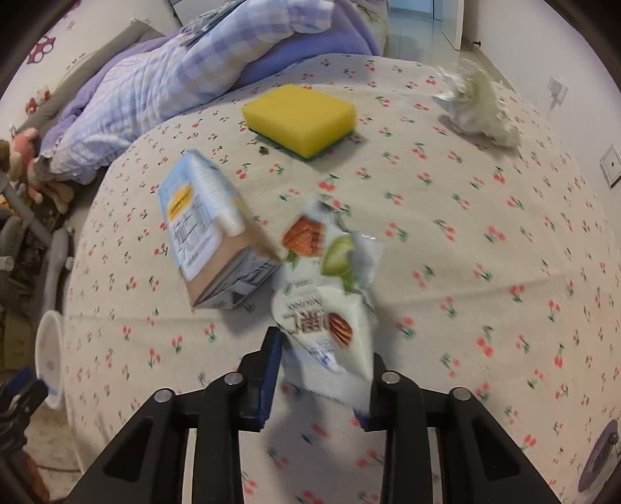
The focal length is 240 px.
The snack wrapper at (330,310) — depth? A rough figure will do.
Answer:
10 cm
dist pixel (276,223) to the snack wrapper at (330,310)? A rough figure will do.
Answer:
9 cm
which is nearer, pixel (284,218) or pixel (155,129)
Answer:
Pixel (284,218)
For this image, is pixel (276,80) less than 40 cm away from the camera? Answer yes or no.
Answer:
Yes
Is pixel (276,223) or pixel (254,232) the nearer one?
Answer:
Pixel (254,232)
